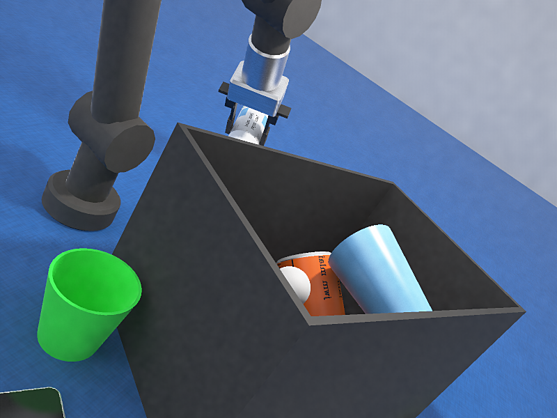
| sensor-to-cup at (377,272) distance (cm) | 50 |
| the point at (268,237) vs the point at (261,371) nearer | point at (261,371) |
| the point at (104,183) distance from lens (cm) | 61 |
| the point at (335,292) depth (cm) | 55 |
| the point at (129,307) camera range (cm) | 45 |
